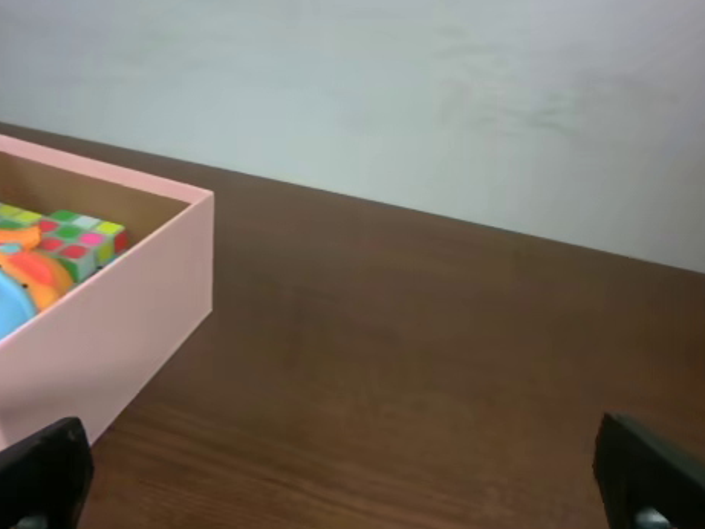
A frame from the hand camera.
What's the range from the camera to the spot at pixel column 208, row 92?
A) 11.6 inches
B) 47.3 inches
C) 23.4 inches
C)
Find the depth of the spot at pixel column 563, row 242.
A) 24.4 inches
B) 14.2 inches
A)
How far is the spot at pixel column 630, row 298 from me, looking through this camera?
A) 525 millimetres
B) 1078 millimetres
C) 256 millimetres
A)
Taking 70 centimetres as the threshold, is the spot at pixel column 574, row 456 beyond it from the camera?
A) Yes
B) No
B)
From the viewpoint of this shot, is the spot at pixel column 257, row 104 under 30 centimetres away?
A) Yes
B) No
B)
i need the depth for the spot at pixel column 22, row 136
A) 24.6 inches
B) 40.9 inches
A)
